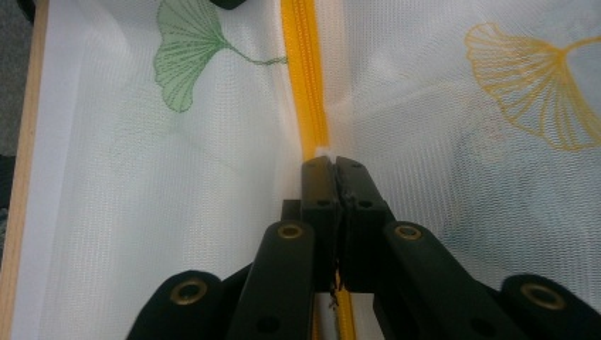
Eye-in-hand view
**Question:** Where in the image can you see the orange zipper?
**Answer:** (305, 70)

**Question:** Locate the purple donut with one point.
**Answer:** There isn't a purple donut in this view.

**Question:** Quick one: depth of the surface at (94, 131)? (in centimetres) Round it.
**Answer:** 12 centimetres

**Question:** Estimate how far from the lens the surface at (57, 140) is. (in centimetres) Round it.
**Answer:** 11 centimetres

